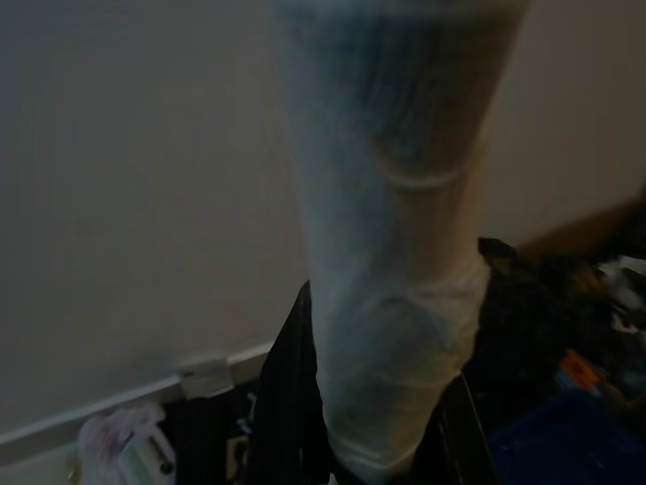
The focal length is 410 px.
The z-distance from the camera to pixel [114, 113] is 38.4 cm.
The z-distance from the camera to pixel [486, 74] is 4.5 cm.
The z-distance from the camera to pixel [528, 302] is 57.6 cm.
The z-distance from the camera to pixel [540, 286] is 58.7 cm.
